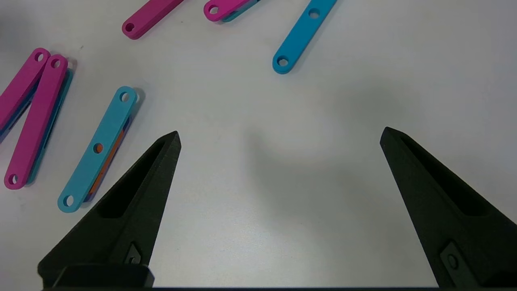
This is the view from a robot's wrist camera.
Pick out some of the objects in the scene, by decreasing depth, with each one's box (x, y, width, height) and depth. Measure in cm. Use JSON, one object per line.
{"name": "light blue plastic strip", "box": [27, 69, 47, 117], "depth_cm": 24.9}
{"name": "magenta plastic strip", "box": [0, 48, 50, 82], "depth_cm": 24.6}
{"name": "magenta plastic strip", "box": [4, 55, 64, 135], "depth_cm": 23.3}
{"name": "light blue plastic strip", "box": [57, 86, 81, 127], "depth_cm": 22.1}
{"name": "light blue plastic strip", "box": [273, 0, 64, 74], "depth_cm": 22.1}

